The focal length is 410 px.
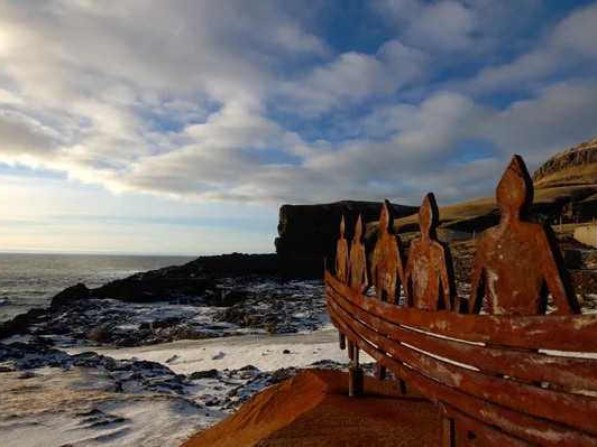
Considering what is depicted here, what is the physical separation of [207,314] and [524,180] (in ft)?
75.9

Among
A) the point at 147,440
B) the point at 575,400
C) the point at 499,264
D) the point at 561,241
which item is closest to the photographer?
the point at 575,400

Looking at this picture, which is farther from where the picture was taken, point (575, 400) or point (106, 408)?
point (106, 408)

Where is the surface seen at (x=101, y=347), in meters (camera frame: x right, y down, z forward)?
(-8.09, 5.13, 17.03)

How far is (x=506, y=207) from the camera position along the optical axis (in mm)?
1731

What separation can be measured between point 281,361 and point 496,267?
941cm

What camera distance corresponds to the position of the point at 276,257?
173 feet

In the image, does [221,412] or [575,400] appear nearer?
[575,400]

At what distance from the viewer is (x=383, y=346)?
2.54 meters

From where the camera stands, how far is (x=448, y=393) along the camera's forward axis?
6.04 ft

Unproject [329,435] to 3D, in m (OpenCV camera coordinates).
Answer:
(0.22, 1.53, 2.94)

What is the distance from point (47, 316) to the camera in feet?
83.1

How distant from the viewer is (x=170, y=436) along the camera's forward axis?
5.17 m

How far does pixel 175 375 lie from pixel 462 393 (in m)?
8.77

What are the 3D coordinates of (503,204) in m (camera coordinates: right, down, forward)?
(0.88, -0.08, 1.73)

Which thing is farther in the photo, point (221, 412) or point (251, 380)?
point (251, 380)

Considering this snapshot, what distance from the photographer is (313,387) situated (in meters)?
4.13

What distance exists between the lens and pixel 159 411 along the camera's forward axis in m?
6.07

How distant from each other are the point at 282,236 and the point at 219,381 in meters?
57.4

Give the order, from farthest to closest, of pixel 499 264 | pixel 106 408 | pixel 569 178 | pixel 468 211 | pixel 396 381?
pixel 569 178 > pixel 468 211 > pixel 106 408 > pixel 396 381 > pixel 499 264

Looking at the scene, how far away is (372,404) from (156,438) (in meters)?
3.08

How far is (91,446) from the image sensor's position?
4973 mm

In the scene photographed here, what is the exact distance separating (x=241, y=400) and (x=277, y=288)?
26.9m
